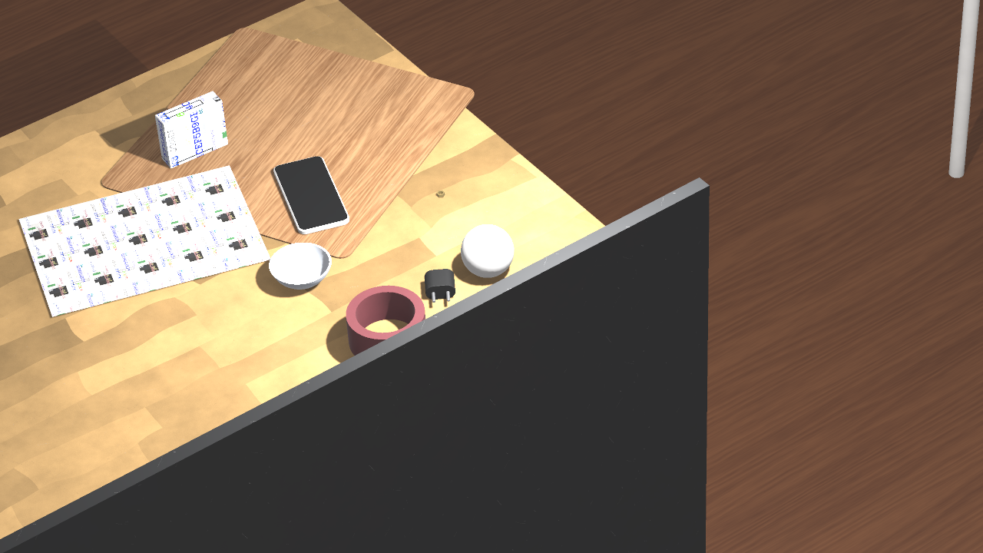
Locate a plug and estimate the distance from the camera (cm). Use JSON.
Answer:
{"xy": [439, 284], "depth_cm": 355.0}

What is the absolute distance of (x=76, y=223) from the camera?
12.163ft

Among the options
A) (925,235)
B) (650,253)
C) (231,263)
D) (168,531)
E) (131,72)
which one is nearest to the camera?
(168,531)

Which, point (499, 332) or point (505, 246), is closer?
point (499, 332)

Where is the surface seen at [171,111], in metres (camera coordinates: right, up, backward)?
(-0.438, 0.226, -3.751)

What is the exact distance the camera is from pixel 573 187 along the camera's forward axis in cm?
511.9

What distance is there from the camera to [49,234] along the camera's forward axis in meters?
3.692

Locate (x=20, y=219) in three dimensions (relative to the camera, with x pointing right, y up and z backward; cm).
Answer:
(-64.0, 7.8, -371.9)

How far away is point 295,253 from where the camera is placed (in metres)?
3.621

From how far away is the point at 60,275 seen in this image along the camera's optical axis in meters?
3.630

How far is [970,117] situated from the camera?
17.122 feet

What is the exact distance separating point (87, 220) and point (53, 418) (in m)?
0.375

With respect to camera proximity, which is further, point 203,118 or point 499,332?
point 203,118

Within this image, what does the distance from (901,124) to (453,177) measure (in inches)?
66.68

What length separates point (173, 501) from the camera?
3.121 metres

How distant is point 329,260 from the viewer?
3.592m

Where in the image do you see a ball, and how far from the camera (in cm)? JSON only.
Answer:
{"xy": [487, 250], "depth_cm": 354.4}

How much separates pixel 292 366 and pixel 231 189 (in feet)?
1.198

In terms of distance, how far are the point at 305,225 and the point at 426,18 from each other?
1.916 m
